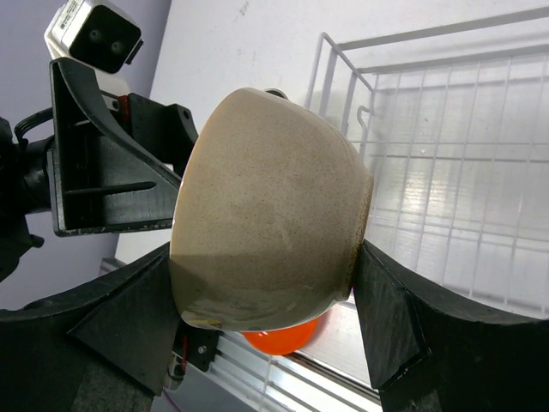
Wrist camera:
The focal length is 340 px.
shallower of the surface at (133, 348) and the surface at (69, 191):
The surface at (133, 348)
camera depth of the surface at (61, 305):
8 cm
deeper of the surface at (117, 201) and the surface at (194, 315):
The surface at (117, 201)
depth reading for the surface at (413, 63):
41 cm
